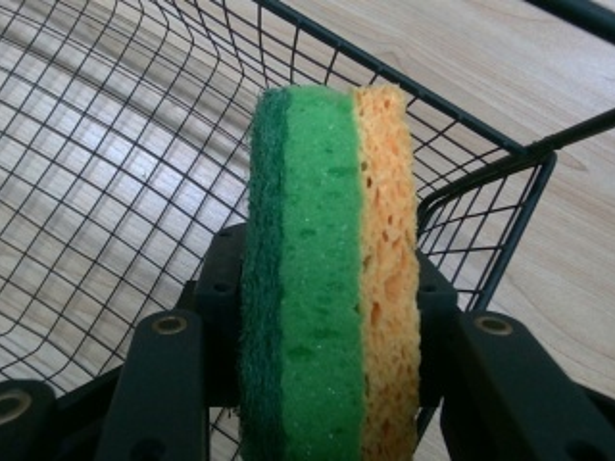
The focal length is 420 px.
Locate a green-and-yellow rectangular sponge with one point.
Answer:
[331, 260]

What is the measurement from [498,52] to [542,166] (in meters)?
0.116

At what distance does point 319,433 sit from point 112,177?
0.149 meters

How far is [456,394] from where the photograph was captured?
0.072 meters

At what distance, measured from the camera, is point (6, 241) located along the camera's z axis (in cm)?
16.4

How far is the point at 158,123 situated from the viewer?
179 millimetres

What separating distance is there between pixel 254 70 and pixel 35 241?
0.116 meters

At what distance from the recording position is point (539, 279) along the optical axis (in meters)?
0.189

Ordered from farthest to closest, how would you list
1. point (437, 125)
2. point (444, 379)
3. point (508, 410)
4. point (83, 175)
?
point (437, 125) → point (83, 175) → point (444, 379) → point (508, 410)

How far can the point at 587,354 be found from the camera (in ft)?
0.612

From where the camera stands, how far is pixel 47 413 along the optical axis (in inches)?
2.08

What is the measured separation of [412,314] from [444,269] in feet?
0.413

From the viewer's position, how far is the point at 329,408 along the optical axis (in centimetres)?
6.2

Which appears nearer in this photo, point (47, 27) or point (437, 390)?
point (437, 390)

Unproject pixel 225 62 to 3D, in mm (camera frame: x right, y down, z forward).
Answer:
(-36, -73, 178)

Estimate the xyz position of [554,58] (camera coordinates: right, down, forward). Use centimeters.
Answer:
(11.5, -8.1, 20.6)

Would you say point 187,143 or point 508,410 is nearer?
point 508,410

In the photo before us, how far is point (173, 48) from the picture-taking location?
0.606 feet
